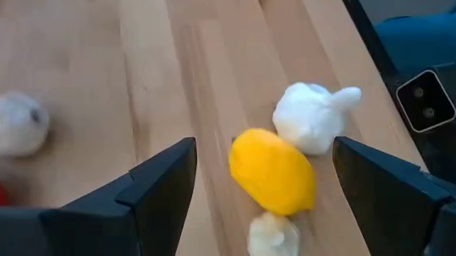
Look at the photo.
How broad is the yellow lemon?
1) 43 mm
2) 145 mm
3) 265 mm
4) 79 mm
1) 43 mm
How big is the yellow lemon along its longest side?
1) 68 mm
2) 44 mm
1) 68 mm
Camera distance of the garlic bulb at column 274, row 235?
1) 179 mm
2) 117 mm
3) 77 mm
1) 179 mm
